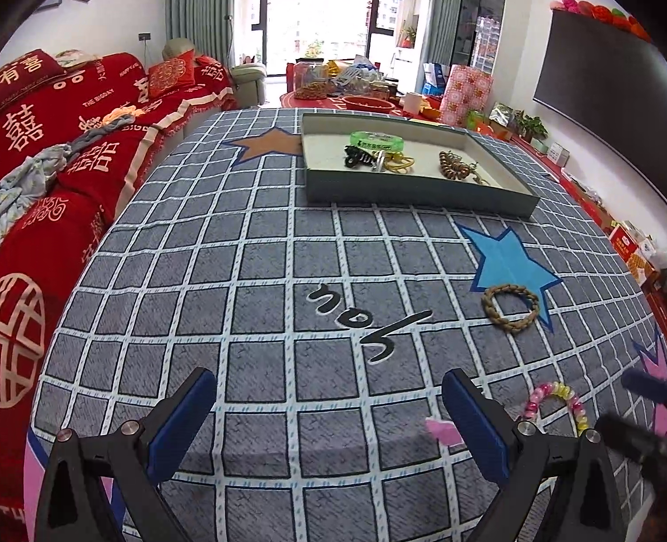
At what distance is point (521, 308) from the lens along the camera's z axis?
0.187 meters

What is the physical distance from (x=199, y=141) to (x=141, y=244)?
251 mm

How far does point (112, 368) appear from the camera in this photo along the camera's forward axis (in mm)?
127

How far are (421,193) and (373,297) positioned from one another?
0.440 feet

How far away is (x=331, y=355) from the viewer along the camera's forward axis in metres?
0.151

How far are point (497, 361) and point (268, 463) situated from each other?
155mm

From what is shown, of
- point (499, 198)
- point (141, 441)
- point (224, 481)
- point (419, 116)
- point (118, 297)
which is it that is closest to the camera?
point (141, 441)

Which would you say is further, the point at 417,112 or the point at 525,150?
the point at 525,150

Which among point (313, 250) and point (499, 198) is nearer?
point (313, 250)

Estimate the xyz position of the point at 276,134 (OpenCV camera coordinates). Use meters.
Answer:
(-0.089, -0.218, 0.388)

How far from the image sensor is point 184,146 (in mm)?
357

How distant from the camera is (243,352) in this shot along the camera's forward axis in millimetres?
148

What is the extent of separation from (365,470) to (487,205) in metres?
0.288

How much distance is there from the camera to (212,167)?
30.6 centimetres

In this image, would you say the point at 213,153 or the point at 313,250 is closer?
the point at 313,250

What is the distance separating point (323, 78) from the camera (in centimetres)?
118.0

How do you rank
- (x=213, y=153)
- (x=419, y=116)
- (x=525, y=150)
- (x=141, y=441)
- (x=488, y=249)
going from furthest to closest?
(x=525, y=150) > (x=419, y=116) > (x=213, y=153) > (x=488, y=249) > (x=141, y=441)

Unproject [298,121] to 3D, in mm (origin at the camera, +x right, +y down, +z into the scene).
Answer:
(-62, -277, 446)

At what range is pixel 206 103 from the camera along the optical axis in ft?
4.660

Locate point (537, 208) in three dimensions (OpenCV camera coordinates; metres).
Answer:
(0.304, -0.099, 0.316)

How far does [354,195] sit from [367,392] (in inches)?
7.03

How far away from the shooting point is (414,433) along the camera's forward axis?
0.397 ft

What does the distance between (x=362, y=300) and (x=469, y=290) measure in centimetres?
8.8
